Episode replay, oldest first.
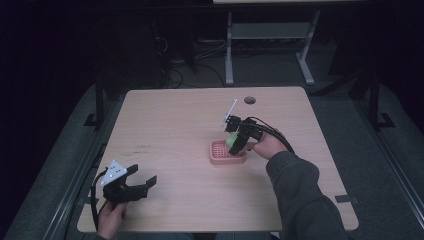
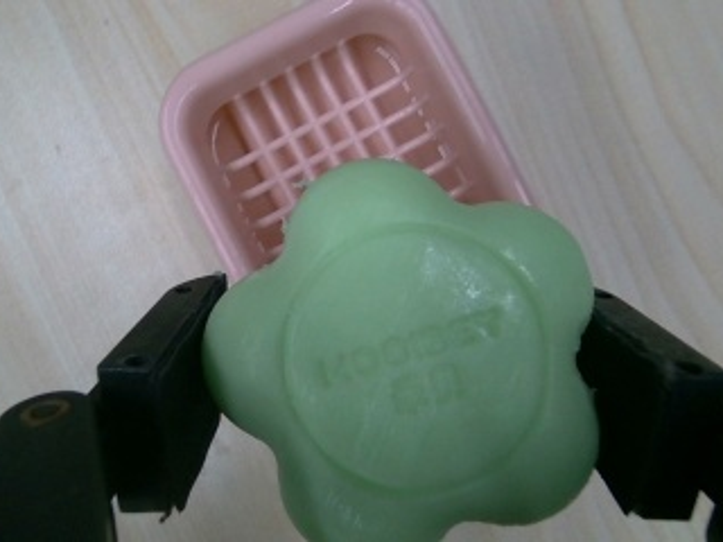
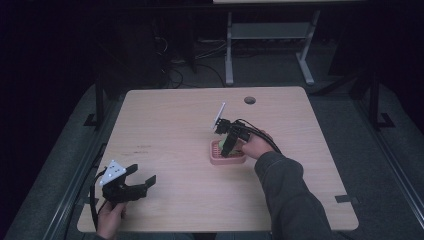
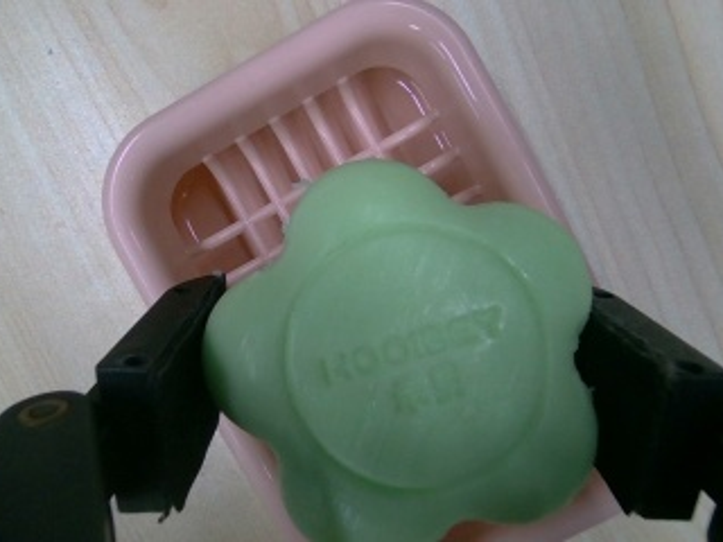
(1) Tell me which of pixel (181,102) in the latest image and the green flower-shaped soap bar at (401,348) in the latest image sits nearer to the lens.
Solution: The green flower-shaped soap bar at (401,348) in the latest image.
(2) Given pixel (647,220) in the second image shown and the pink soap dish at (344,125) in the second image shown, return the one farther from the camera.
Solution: Pixel (647,220) in the second image shown.
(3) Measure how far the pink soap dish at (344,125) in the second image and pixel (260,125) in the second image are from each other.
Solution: 0.025 m.
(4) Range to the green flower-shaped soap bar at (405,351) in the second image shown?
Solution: 0.067 m.
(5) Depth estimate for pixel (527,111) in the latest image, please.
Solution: 0.130 m.
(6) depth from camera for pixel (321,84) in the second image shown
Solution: 0.143 m.
